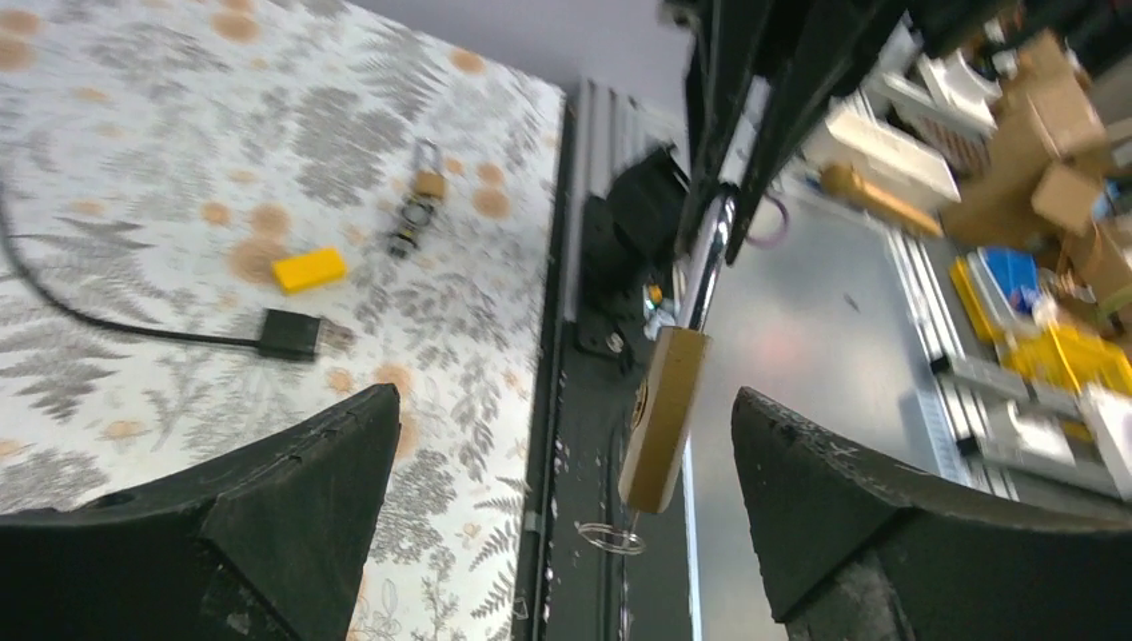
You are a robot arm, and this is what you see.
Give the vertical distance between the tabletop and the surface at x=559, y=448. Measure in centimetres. 0.0
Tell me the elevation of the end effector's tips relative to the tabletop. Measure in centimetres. 29.2
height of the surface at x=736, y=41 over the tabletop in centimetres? 35.3
